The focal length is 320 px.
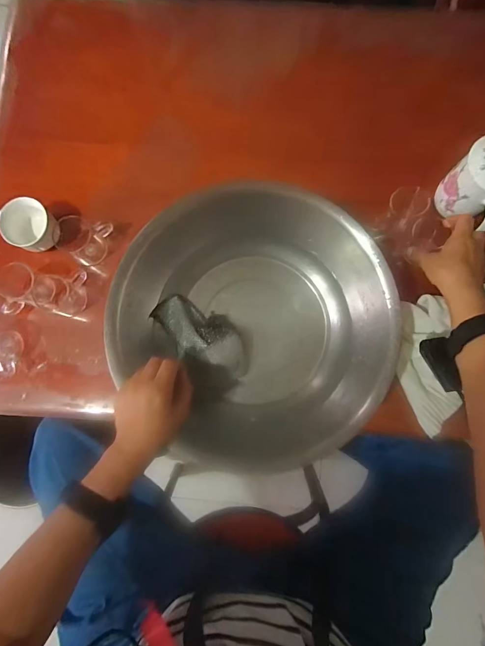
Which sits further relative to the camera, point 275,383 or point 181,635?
point 275,383

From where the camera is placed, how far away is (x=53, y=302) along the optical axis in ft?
1.735

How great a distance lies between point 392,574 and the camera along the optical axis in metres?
0.473

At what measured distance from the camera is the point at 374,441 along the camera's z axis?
1.907ft

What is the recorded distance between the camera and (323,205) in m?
0.438

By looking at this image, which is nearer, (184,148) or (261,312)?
(261,312)

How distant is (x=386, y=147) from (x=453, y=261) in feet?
1.019

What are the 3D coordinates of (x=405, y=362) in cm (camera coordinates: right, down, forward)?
(24.4, 5.9, 47.9)

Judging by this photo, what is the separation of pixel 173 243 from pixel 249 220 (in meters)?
0.115

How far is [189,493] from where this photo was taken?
0.818 meters

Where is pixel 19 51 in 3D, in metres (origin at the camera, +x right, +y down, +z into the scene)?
(-0.391, -0.477, 0.591)

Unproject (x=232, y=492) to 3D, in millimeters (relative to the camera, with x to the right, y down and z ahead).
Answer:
(-28, 480, 901)

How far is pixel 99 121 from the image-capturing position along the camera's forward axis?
0.591 meters

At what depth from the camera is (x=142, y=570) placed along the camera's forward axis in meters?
0.424

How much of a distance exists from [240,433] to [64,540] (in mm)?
256

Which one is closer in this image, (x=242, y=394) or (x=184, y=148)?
(x=242, y=394)

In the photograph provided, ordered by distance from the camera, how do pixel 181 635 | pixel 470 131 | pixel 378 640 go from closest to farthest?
pixel 181 635 → pixel 378 640 → pixel 470 131

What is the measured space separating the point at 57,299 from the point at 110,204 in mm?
188

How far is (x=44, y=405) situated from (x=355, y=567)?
54.8cm

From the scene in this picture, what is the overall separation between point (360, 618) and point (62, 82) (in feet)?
3.254

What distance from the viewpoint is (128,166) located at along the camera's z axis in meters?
0.596

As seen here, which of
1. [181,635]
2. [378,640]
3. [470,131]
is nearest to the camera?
[181,635]

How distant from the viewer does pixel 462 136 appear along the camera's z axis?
56.0 cm
